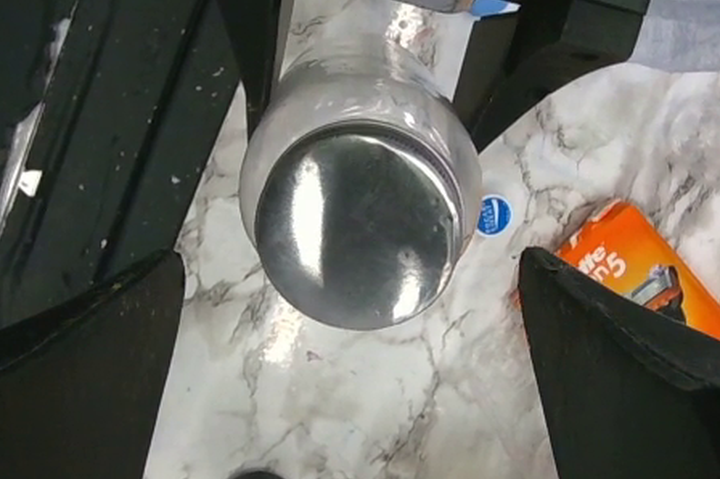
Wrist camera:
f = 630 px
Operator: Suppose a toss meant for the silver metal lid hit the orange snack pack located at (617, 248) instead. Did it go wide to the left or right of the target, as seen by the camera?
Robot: right
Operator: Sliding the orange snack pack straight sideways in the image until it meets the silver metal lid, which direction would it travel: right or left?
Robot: left
